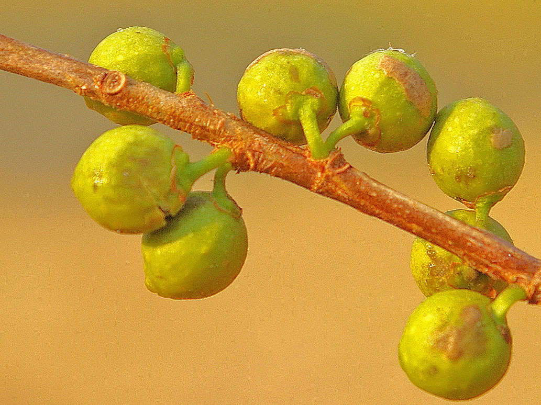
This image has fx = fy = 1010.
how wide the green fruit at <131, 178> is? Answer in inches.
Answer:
roughly 0.4 inches
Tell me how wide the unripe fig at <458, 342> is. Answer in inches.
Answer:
roughly 0.4 inches
